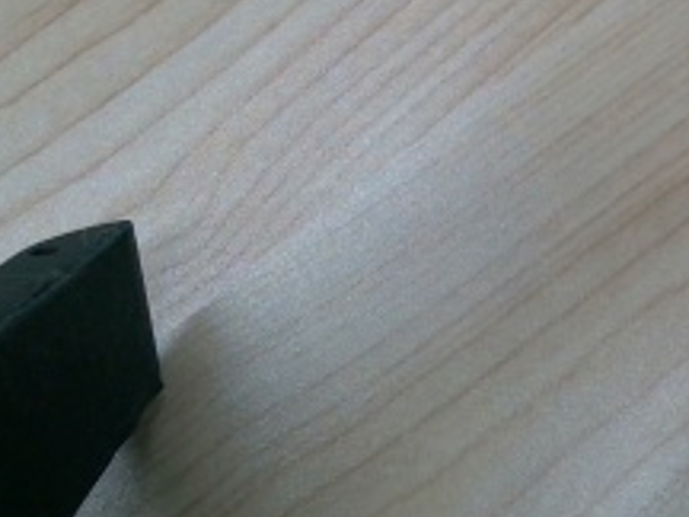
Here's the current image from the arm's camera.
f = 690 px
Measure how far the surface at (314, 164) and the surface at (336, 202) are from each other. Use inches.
0.3 in
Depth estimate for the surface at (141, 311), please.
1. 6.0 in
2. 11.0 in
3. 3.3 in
3. 3.3 in
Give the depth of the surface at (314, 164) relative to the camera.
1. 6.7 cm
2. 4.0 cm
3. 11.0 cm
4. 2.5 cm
3. 11.0 cm
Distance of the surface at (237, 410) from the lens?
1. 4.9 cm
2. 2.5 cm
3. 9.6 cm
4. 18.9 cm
3. 9.6 cm
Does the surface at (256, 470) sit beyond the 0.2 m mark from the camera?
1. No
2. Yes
1. No
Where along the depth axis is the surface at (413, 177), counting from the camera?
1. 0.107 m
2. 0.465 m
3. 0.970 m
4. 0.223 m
1. 0.107 m
